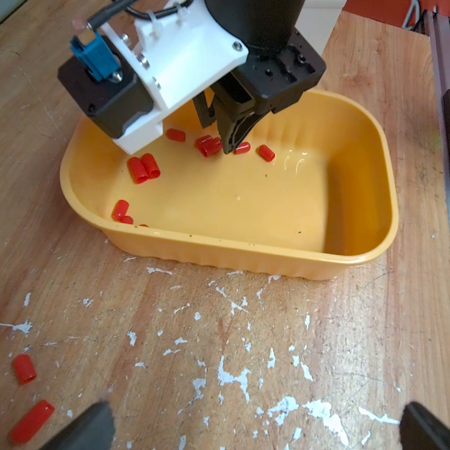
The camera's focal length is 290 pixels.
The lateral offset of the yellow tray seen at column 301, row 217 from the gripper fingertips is 4.8 cm right.
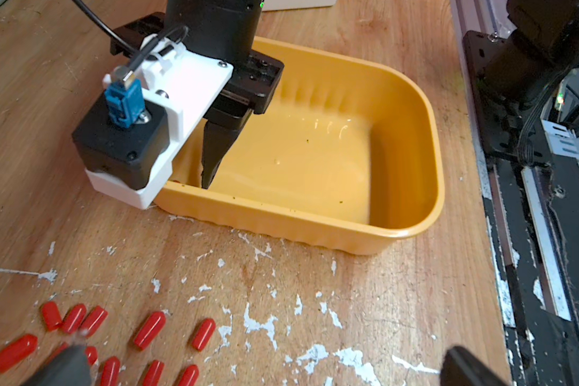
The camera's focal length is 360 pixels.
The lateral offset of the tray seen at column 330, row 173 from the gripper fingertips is 6.7 cm right.
